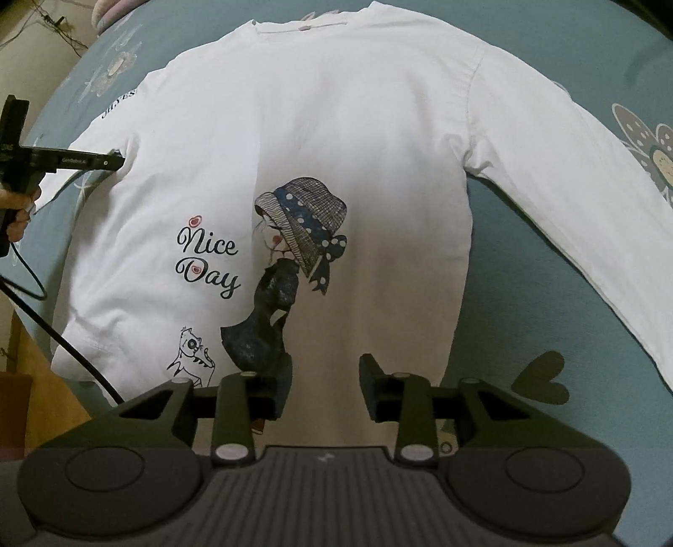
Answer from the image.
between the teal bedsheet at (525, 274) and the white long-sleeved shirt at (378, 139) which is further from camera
The white long-sleeved shirt.

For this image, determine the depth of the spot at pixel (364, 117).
26.5 centimetres.

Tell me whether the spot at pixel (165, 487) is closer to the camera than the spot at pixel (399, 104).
Yep.

